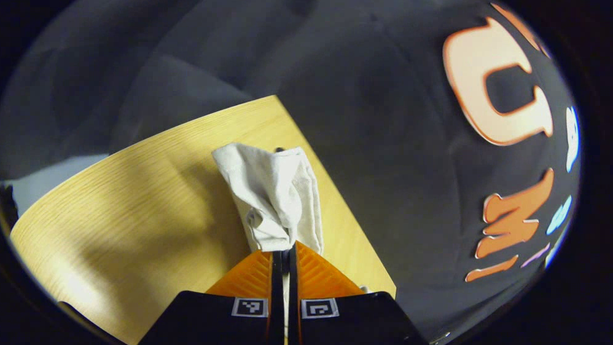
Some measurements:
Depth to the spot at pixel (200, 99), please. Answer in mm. I'd say 362 mm.
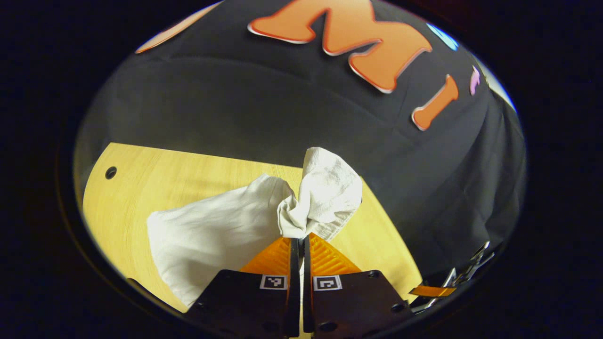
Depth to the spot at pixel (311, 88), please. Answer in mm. I'd say 194 mm.
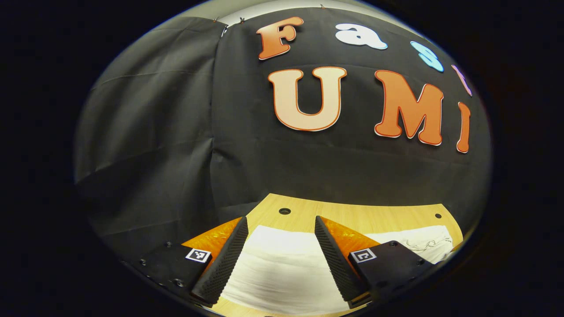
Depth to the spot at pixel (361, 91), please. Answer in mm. I'd say 420 mm.
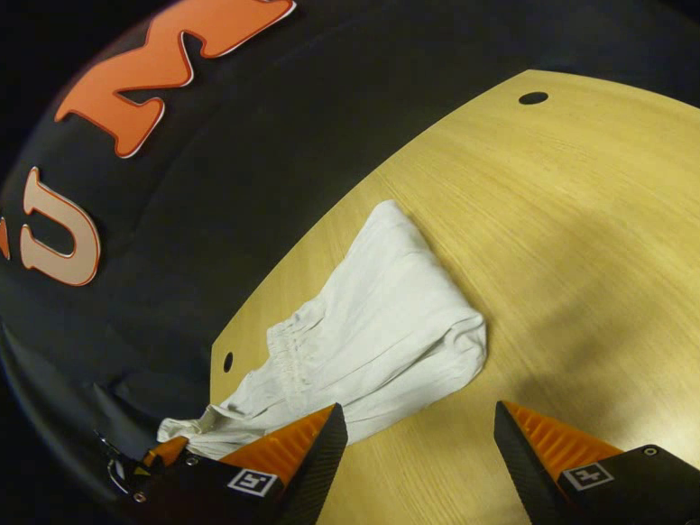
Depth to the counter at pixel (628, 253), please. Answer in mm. I'd say 154 mm.
